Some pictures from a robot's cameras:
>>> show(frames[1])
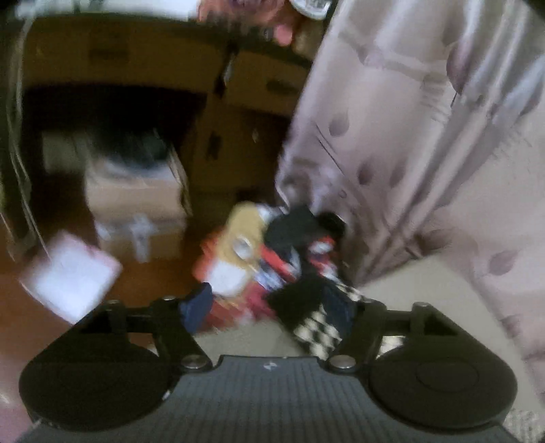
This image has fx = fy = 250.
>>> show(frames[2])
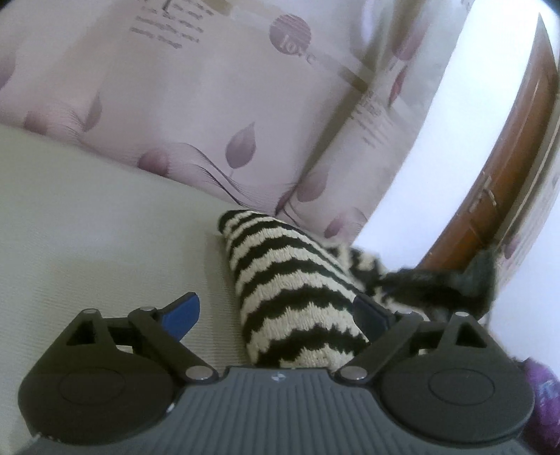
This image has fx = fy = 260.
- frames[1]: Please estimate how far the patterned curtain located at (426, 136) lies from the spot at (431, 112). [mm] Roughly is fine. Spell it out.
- Fifty-one millimetres
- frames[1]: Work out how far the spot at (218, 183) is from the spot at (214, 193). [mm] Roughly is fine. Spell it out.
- Seventy-two millimetres
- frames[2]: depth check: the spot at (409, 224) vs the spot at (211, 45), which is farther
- The spot at (409, 224)
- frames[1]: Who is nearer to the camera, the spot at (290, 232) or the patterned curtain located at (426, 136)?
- The patterned curtain located at (426, 136)
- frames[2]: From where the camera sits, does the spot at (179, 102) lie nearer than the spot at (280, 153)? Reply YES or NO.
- YES
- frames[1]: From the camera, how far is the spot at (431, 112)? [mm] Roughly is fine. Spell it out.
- Three hundred eighty-two millimetres
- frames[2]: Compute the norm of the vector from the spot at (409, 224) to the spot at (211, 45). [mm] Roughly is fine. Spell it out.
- Seven hundred eighteen millimetres
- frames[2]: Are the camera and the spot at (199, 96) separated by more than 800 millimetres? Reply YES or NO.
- NO
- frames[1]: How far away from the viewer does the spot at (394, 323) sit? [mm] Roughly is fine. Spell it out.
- Seventy-eight millimetres
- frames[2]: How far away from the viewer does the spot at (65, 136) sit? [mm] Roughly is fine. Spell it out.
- Three hundred fourteen millimetres
